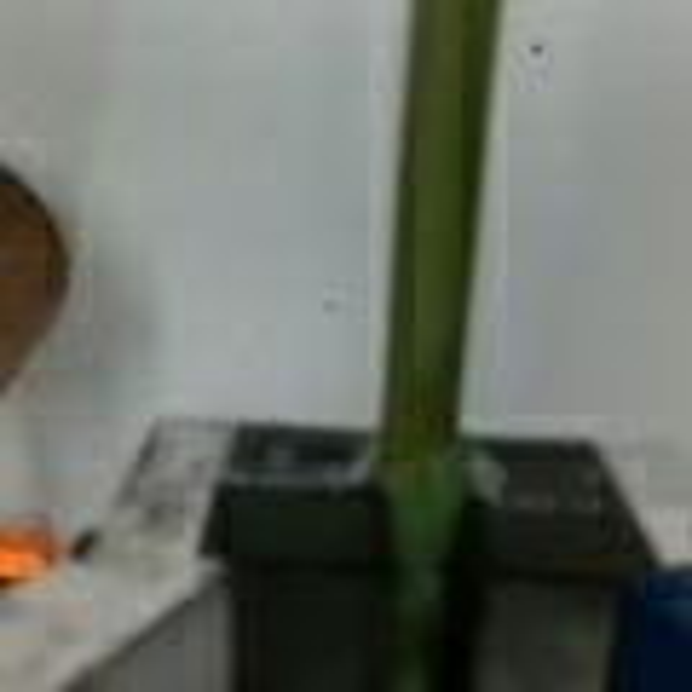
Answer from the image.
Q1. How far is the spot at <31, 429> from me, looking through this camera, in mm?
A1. 378 mm.

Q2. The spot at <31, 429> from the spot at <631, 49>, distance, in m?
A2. 0.281 m.

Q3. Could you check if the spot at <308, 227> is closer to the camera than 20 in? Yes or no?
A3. Yes.

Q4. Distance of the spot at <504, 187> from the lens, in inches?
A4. 12.8 in.

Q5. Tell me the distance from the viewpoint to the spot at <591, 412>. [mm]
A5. 373 mm.

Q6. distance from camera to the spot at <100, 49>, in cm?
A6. 30.4 cm.

